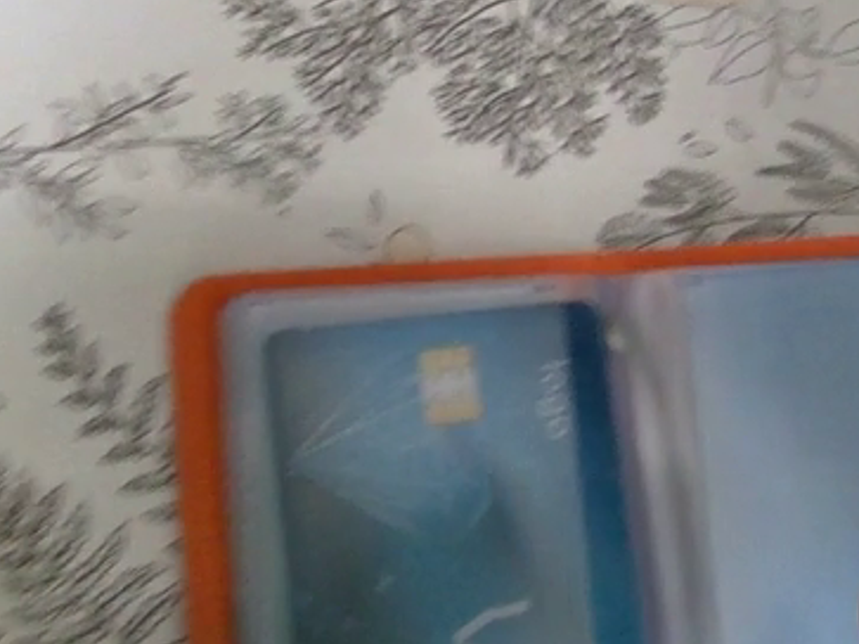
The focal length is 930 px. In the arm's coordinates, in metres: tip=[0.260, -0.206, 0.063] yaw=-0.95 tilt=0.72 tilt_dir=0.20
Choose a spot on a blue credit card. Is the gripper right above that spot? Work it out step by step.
Blue credit card: at (464, 595)
Going straight down, the gripper lands at: (309, 542)
Error right in the image ≈ 0.024 m
Error up in the image ≈ -0.008 m
Image right, in the arm's axes = (cos(yaw), sin(yaw)) = (cos(-0.95), sin(-0.95)) = (0.582, -0.813)
Image up, in the arm's axes = (-sin(yaw), cos(yaw)) = (0.813, 0.582)
Move = error right × image right + error up × image up = 0.024 × (0.582, -0.813) + (-0.008) × (0.813, 0.582) = (0.007, -0.024) m
Goal = tip + move = (0.260, -0.206) + (0.007, -0.024) = (0.267, -0.230) m
Length of the move = √(0.007² + (-0.024)²) = 0.025 m
Lined up (within 0.02 m)? 0.025 ≥ 0.02, so no
